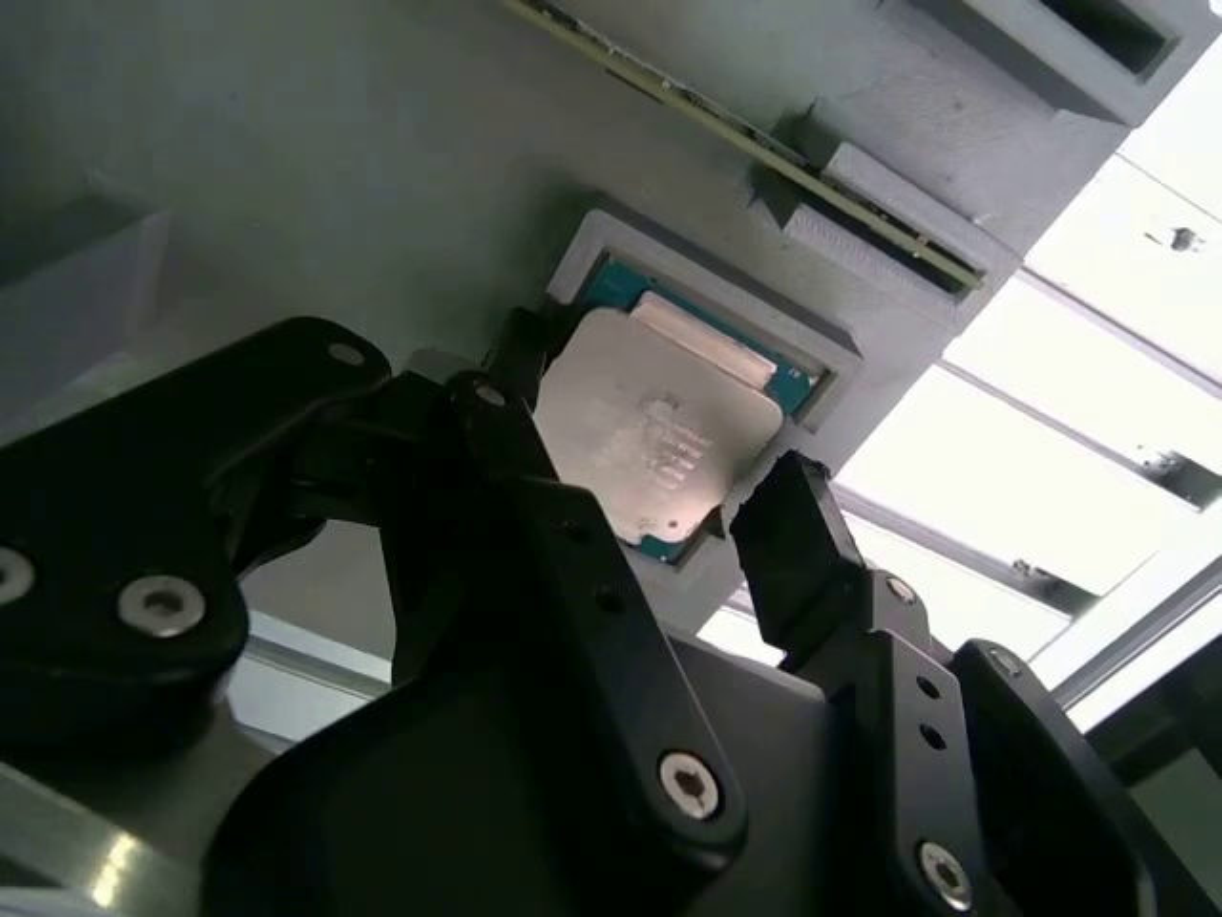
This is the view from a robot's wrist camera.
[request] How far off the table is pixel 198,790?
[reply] About 10.7 centimeters
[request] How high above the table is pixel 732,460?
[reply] About 1.8 centimeters
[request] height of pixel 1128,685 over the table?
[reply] About 0.0 centimeters
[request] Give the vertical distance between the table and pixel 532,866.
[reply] About 10.9 centimeters
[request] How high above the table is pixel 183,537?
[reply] About 8.9 centimeters
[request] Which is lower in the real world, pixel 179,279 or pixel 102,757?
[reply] Pixel 179,279
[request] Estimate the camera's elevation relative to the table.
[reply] About 14.1 centimeters
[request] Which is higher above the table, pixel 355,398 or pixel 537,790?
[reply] Pixel 537,790
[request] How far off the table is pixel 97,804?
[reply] About 10.9 centimeters
